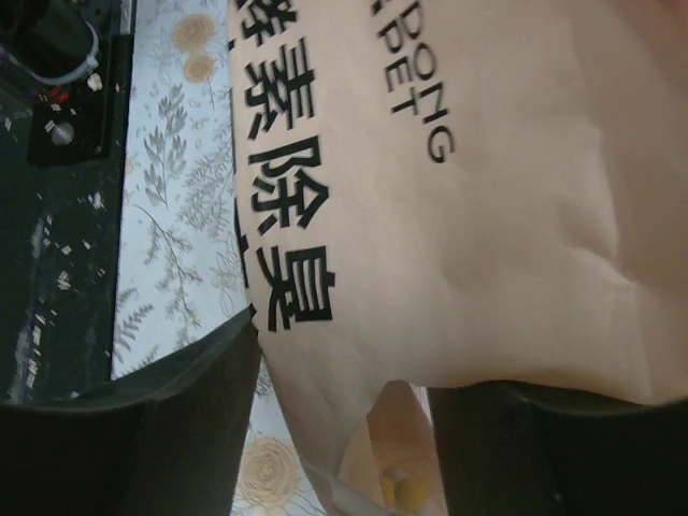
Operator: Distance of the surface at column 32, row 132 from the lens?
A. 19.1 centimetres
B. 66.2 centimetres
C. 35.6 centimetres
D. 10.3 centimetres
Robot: C
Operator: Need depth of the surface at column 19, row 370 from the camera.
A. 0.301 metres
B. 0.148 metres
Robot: A
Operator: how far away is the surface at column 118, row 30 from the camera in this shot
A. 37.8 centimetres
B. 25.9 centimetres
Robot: A
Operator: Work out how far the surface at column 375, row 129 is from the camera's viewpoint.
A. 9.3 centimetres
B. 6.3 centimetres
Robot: A
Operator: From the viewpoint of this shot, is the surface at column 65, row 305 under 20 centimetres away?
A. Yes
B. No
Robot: B
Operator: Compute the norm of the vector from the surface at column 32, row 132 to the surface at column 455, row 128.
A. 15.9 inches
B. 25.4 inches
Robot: A
